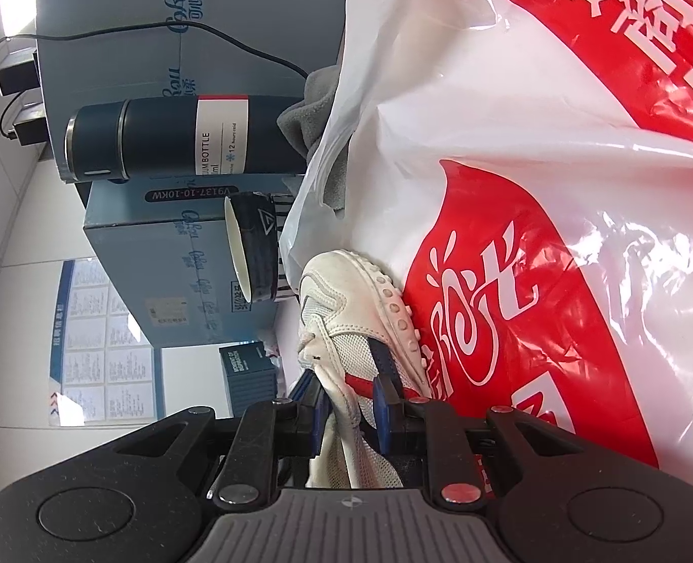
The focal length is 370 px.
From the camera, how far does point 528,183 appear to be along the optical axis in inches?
4.50

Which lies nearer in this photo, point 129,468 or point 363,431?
point 129,468

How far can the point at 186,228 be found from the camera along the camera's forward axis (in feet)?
1.439

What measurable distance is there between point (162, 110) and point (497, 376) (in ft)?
0.910

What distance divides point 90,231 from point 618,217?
19.59 inches

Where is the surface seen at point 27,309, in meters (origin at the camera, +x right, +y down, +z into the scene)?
(-2.228, 0.169, 1.931)

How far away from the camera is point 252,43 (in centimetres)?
27.3

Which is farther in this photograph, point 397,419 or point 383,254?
point 383,254

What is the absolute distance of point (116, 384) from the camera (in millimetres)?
1911

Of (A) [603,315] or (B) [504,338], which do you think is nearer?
(A) [603,315]

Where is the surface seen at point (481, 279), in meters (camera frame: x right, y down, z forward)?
(0.052, -0.001, 0.140)

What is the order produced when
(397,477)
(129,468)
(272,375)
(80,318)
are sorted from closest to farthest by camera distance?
(129,468) → (397,477) → (272,375) → (80,318)

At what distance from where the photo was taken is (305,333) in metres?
0.183

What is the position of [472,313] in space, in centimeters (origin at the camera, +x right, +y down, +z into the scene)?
(5.1, 1.3, 14.8)

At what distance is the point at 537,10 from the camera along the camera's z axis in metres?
0.091

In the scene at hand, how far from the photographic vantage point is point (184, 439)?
0.234ft

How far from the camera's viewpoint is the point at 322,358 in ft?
0.534

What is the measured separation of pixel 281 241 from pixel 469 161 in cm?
18.1

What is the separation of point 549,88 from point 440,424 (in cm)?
10.5

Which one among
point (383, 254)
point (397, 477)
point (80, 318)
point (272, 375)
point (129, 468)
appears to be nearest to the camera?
point (129, 468)

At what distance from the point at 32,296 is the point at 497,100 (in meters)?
2.949

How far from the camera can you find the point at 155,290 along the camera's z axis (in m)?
0.562

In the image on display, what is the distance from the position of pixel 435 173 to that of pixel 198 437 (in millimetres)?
138
